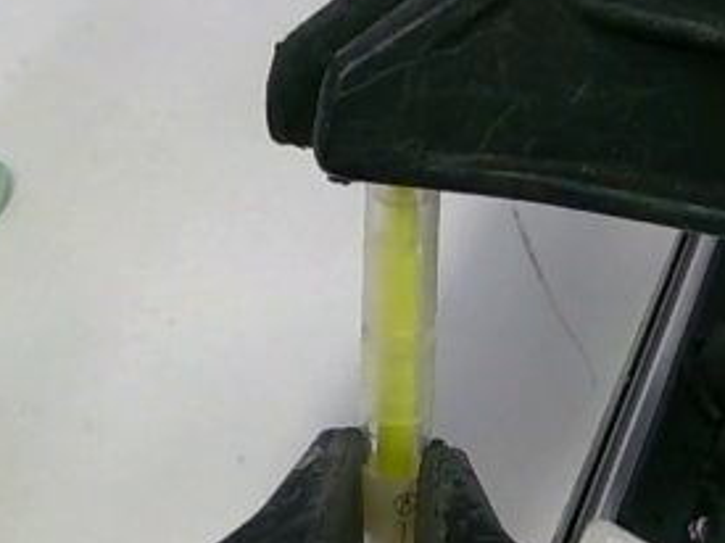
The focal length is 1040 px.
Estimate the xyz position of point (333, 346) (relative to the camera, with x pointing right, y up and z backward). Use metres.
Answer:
(-0.013, -0.034, -0.467)

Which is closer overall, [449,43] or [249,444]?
[449,43]

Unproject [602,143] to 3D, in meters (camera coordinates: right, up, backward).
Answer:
(0.030, 0.016, -0.130)

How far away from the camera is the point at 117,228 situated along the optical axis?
0.466 metres

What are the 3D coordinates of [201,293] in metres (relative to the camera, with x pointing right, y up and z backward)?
(-0.070, -0.010, -0.462)

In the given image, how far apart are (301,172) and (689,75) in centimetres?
38.2

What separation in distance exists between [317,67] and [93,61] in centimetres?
40.6

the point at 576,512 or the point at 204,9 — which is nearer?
the point at 576,512

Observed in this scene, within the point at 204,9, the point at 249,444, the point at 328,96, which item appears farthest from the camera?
the point at 204,9

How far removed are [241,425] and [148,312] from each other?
63 millimetres

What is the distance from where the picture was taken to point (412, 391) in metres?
0.136

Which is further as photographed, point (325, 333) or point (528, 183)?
point (325, 333)

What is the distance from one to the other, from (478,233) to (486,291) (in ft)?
0.106

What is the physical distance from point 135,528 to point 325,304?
13.1cm

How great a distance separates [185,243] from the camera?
471mm

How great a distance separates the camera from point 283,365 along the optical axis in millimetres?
457

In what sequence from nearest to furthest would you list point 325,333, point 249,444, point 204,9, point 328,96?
point 328,96 → point 249,444 → point 325,333 → point 204,9

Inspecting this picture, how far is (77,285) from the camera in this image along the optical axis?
448 mm

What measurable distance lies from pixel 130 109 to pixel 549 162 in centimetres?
39.4

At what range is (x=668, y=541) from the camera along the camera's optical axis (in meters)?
0.451

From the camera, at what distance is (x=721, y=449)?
0.477 meters

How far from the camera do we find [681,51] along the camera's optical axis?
5.07 inches

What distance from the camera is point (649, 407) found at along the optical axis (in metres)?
0.487
